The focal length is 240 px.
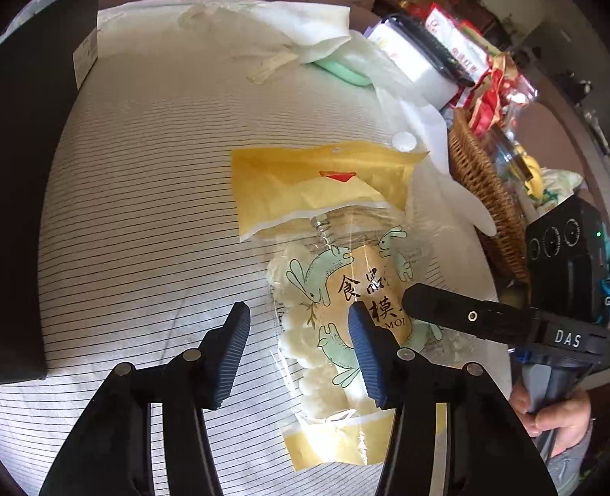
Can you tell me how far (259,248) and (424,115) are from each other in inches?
11.79

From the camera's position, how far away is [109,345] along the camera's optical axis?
9.3cm

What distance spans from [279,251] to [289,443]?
122mm

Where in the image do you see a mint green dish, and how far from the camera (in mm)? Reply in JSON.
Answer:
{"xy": [340, 71], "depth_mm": 274}

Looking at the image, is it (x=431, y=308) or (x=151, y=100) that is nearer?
(x=431, y=308)

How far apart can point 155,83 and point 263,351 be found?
0.816 feet

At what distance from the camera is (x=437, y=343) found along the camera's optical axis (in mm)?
178

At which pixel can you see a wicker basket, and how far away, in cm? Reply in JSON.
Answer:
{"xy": [487, 196], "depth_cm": 23.4}

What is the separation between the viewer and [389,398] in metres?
0.062

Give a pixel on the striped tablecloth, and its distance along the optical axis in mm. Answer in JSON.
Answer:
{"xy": [142, 187], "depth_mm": 130}

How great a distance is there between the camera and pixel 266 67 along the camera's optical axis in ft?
0.750

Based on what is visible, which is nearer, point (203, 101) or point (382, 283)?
point (382, 283)

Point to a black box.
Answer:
[20, 148]

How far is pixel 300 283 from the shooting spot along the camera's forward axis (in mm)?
136

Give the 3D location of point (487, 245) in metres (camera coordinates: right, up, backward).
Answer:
(0.254, 0.002, -0.269)

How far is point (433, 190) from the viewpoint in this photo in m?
0.263

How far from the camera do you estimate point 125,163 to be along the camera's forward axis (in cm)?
13.0

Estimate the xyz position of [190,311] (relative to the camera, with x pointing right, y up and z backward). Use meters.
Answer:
(-0.063, -0.035, -0.121)

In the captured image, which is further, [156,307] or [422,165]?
[422,165]

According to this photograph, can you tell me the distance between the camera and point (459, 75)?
0.242 m

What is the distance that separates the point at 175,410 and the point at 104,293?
9.5cm
